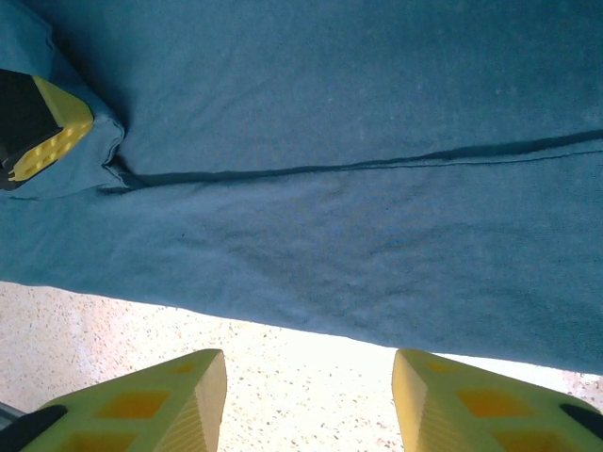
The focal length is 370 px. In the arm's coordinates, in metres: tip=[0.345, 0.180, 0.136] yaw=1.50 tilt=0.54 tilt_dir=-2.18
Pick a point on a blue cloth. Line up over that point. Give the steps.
Blue cloth: pixel (457, 245)
Where the gripper would land: (411, 252)
Error right in the picture ≈ 0.024 m
Error up in the picture ≈ 0.007 m
Picture right, in the arm's axes = (cos(yaw), sin(yaw)) = (cos(1.50), sin(1.50)) = (0.071, 0.997)
Picture up, in the arm's axes = (-sin(yaw), cos(yaw)) = (-0.997, 0.071)
Move = error right × picture right + error up × picture up = 0.024 × (0.071, 0.997) + 0.007 × (-0.997, 0.071) = (-0.005, 0.024) m
Target = tip + move = (0.345, 0.180) + (-0.005, 0.024) = (0.340, 0.204) m
Distance to move = √((-0.005)² + 0.024²) = 0.025 m
Lined up to begin with (within 0.02 m)? 0.025 ≥ 0.02, so no
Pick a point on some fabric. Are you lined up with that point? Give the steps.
Fabric: pixel (28, 51)
Where the gripper would land: (411, 252)
Error right in the picture ≈ -0.279 m
Error up in the picture ≈ 0.135 m
Picture right, in the arm's axes = (cos(yaw), sin(yaw)) = (cos(1.50), sin(1.50)) = (0.071, 0.997)
Picture up, in the arm's axes = (-sin(yaw), cos(yaw)) = (-0.997, 0.071)
Move = error right × picture right + error up × picture up = -0.279 × (0.071, 0.997) + 0.135 × (-0.997, 0.071) = (-0.154, -0.269) m
Target = tip + move = (0.345, 0.180) + (-0.154, -0.269) = (0.191, -0.089) m
Distance to move = √((-0.154)² + (-0.269)²) = 0.310 m
Lined up (within 0.02 m)? 0.310 ≥ 0.02, so no
